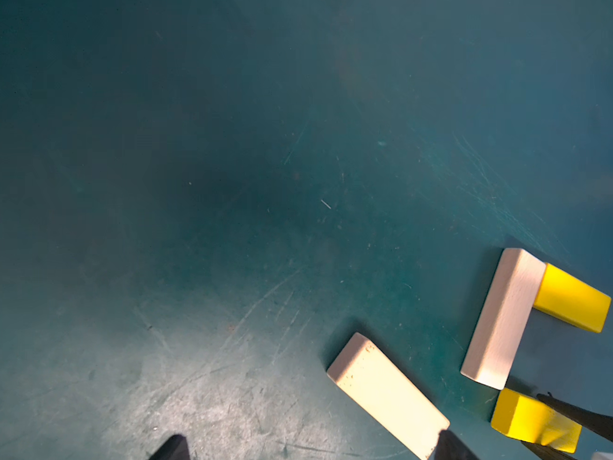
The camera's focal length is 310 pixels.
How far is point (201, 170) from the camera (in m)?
0.140
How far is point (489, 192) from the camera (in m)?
0.207
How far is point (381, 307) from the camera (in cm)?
18.4
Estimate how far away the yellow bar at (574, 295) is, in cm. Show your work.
Actual span ≈ 3.0 cm
Opposite edges: (564, 320), (581, 281)
Span in pixels = sqrt((581 - 564)^2 + (320 - 281)^2) = 43 px
Distance = focal length * actual span / span in pixels = 310 * 3.0 / 43 = 21.6 cm
